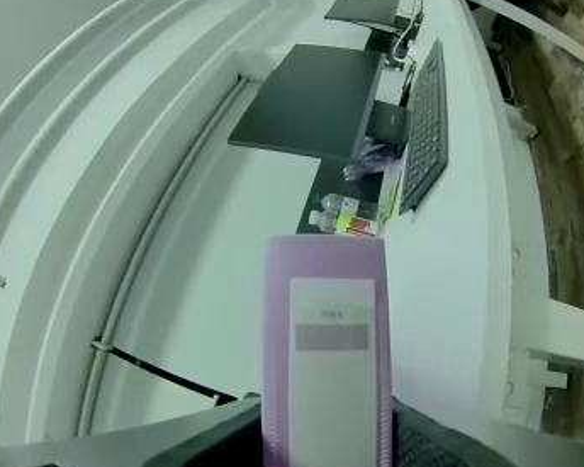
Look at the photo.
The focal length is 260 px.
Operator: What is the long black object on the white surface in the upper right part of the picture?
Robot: It is a computer keyboard.
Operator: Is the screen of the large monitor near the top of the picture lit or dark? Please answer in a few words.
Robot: It is dark.
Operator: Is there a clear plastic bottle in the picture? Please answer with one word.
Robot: Yes
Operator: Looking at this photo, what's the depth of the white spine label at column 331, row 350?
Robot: Roughly 7.9 cm from the viewpoint.
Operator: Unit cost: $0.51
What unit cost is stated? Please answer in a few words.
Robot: $0.51
